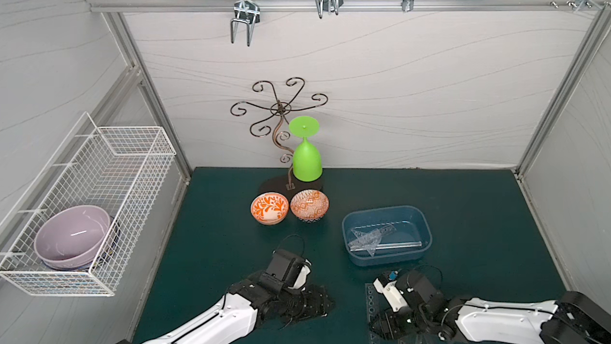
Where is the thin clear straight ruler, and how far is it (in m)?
(370, 246), 1.024 m
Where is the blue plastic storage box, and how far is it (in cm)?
(376, 236), 105.2 cm
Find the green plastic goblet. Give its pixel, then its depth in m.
(306, 163), 0.940 m
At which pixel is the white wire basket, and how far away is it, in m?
(107, 182), 0.770 m
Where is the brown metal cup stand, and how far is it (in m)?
(287, 183), 1.155 m
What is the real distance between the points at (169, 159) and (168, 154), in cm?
1.2
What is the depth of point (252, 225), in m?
1.060
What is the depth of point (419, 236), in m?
1.051
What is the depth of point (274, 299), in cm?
63.5
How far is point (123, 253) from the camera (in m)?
0.629
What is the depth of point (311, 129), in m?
0.867
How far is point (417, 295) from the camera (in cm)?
70.2
